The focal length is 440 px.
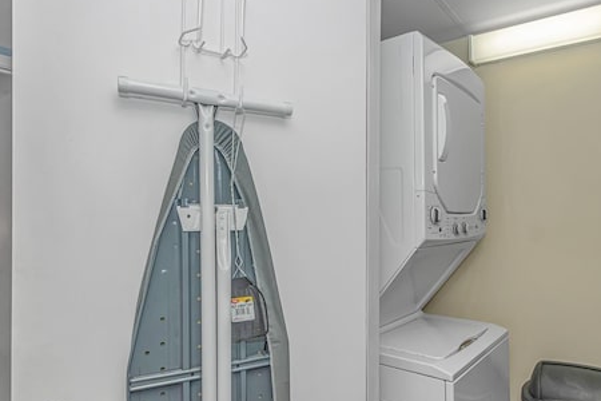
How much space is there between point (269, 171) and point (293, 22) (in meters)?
0.44

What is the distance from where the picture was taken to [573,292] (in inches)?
82.7

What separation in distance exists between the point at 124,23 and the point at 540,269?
2183mm

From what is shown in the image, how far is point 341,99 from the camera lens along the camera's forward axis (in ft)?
4.47

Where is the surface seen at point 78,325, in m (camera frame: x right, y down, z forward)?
(-0.47, 0.27, 0.96)

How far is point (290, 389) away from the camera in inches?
47.3

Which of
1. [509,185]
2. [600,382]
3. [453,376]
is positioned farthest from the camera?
[509,185]

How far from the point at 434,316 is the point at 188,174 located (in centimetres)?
189

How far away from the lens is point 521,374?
2.21 meters

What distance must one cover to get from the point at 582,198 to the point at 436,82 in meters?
1.04

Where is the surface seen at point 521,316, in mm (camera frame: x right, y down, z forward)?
(1210, 631, 2249)

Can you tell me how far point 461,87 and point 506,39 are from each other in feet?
1.93

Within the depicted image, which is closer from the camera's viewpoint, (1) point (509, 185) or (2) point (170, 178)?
(2) point (170, 178)

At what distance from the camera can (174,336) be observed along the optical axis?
1.06 m

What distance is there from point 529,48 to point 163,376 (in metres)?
2.29

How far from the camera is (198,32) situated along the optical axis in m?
1.12

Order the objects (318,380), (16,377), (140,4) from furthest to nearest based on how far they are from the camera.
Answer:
(318,380) → (140,4) → (16,377)

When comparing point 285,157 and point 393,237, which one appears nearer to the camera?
point 285,157

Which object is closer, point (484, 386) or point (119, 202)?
point (119, 202)

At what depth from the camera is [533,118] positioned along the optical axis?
2.27 m

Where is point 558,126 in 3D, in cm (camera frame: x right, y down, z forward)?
(136, -39, 219)

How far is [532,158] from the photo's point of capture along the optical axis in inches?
89.6

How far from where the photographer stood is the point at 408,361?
167 cm
